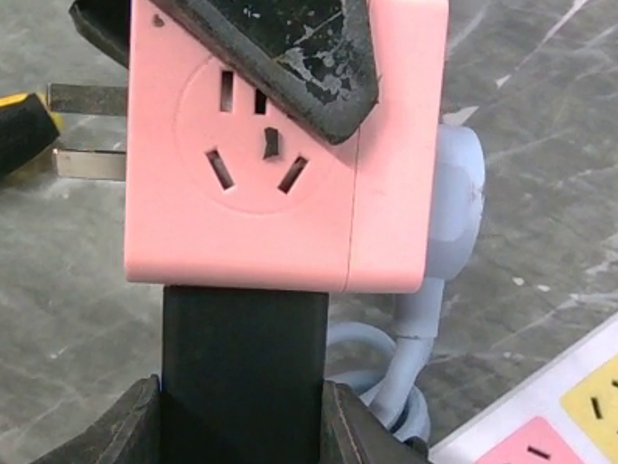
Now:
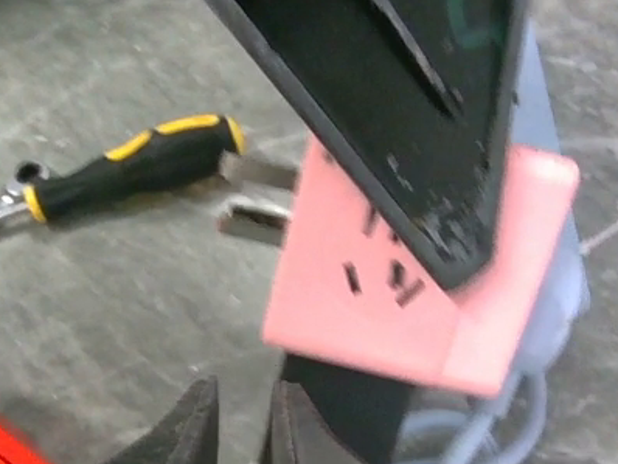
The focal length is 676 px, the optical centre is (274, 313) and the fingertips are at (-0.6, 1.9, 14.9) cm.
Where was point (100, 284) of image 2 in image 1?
out of view
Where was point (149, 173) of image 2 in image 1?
out of view
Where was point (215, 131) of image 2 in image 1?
[25, 106]
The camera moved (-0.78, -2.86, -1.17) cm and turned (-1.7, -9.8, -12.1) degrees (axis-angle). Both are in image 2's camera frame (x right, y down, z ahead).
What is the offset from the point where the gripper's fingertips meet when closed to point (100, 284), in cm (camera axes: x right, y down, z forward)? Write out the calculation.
Match in image 1: out of view, so can't triangulate
Depth ~ 30.8 cm
Right of the camera = (x - centre x) * depth / focal length = (100 - 274) * 30.8 / 676 = -7.9 cm
Down from the camera = (y - centre y) * depth / focal length = (284 - 313) * 30.8 / 676 = -1.3 cm
From the fingertips = (right, down, depth) - fingertips = (-7.9, -1.3, 30.8) - (-0.6, 1.9, 14.9) = (-7.3, -3.2, 15.9) cm
Between the fingers? no
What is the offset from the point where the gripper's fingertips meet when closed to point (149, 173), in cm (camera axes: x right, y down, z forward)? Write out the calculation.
Match in image 1: out of view, so can't triangulate
Depth ~ 30.7 cm
Right of the camera = (x - centre x) * depth / focal length = (149 - 274) * 30.7 / 676 = -5.7 cm
Down from the camera = (y - centre y) * depth / focal length = (173 - 313) * 30.7 / 676 = -6.4 cm
From the fingertips = (right, down, depth) - fingertips = (-5.7, -6.4, 30.7) - (-0.6, 1.9, 14.9) = (-5.1, -8.3, 15.8) cm
Between the fingers? no
